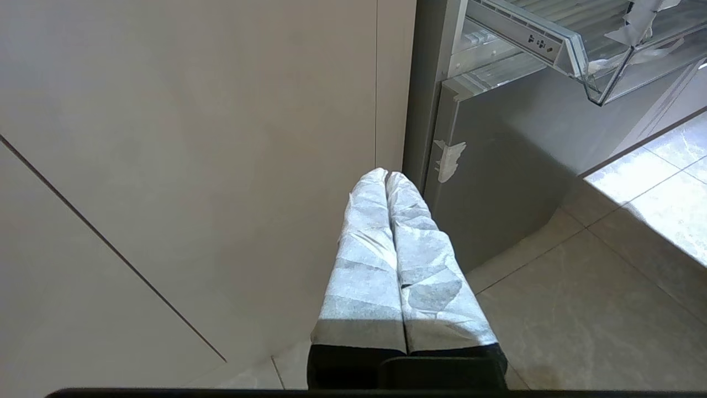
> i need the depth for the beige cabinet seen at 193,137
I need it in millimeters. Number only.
486
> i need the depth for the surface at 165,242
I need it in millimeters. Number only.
593
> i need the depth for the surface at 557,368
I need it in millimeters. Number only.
1044
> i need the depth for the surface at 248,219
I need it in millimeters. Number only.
647
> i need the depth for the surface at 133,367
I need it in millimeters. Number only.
810
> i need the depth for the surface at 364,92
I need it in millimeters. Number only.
573
